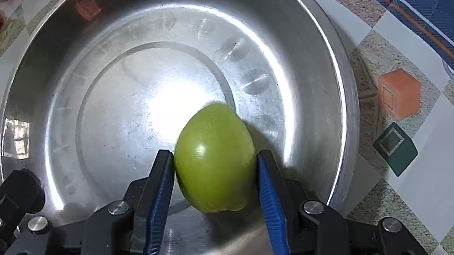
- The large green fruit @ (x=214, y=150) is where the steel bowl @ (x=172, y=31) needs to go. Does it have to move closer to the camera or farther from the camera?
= closer
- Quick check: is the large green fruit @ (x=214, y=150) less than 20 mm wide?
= No.
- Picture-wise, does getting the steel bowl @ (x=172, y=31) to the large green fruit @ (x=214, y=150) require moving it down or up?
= down
